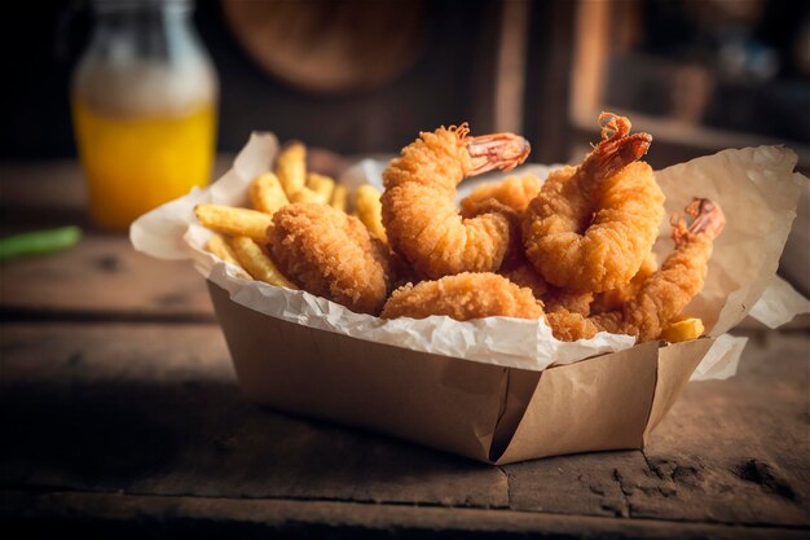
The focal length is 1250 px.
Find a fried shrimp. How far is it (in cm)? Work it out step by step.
Location: (597, 214)
Edge pixels: (559, 286), (638, 134)
Apparent size = sqrt((638 - 559)^2 + (286 - 134)^2) = 171 px
Physical size ≈ 6.4 cm
Depth = focal length * physical size / apparent size = 1250 * 6.4 / 171 = 46.8 cm
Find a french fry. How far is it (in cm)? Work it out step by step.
Location: (234, 220)
Edge pixels: (194, 213), (271, 225)
Apparent size = sqrt((271 - 194)^2 + (225 - 213)^2) = 78 px
Physical size ≈ 3.1 cm
Depth = focal length * physical size / apparent size = 1250 * 3.1 / 78 = 49.7 cm
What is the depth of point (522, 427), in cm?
44.4
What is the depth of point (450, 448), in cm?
46.2
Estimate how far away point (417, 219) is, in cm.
46.5
